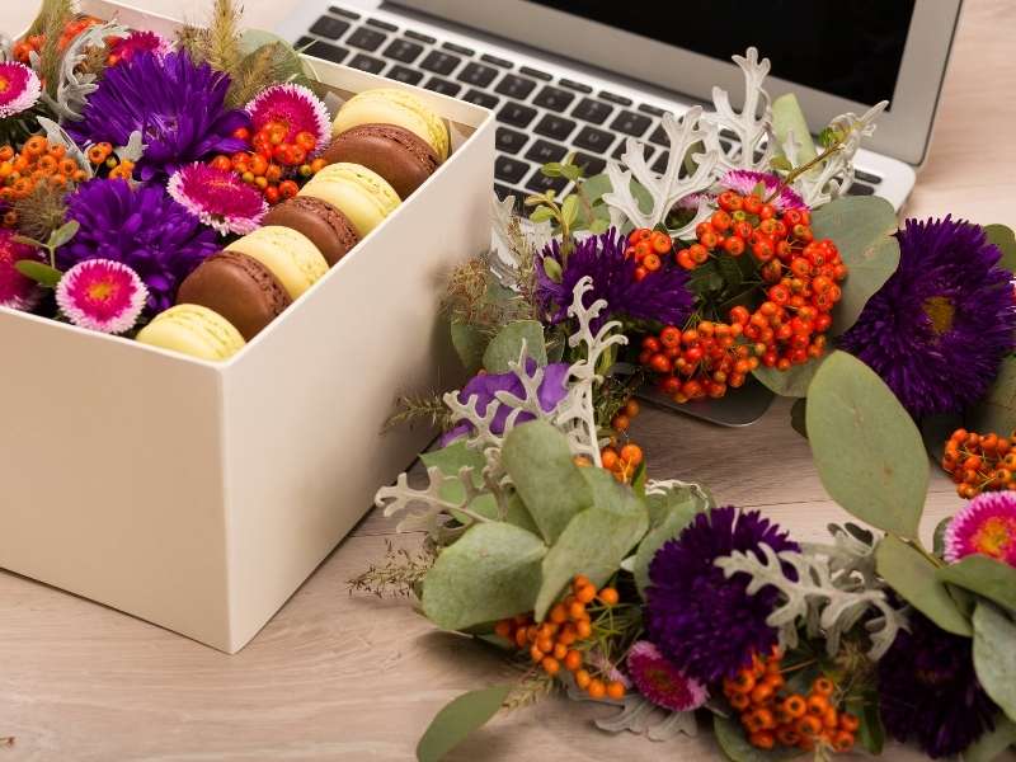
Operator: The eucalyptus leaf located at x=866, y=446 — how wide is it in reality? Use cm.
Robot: 3.8 centimetres
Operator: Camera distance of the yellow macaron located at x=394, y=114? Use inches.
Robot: 36.8 inches
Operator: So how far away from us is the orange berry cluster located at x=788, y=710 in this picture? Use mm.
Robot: 803 millimetres
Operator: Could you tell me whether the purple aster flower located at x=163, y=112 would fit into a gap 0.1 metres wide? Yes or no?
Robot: yes
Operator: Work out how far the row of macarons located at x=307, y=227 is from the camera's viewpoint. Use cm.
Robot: 88.6 centimetres
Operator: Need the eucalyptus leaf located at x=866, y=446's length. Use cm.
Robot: 6.9 centimetres
